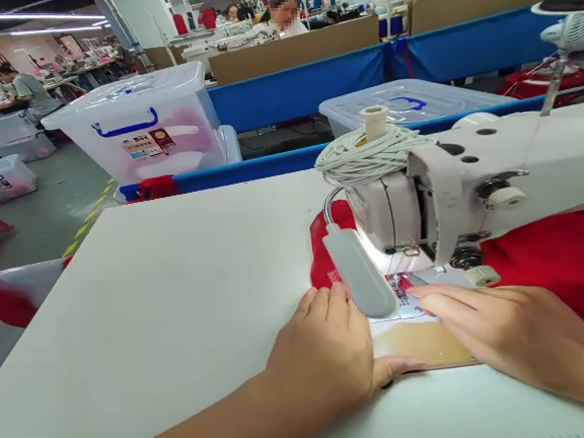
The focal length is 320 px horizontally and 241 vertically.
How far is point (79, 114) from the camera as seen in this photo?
2.204 ft

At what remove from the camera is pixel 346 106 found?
1.190 metres

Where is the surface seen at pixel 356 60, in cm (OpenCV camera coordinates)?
(30.6, -101.2, 147.4)

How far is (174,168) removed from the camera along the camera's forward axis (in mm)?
859

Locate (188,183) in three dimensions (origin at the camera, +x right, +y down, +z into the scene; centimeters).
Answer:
(-24.8, -11.5, 73.6)

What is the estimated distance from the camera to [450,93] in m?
1.103

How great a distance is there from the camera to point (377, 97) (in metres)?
1.197

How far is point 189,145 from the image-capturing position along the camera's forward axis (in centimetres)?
82.9

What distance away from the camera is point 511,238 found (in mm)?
347

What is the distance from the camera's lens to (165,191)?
73.1 cm

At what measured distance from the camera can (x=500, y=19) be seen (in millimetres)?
1481
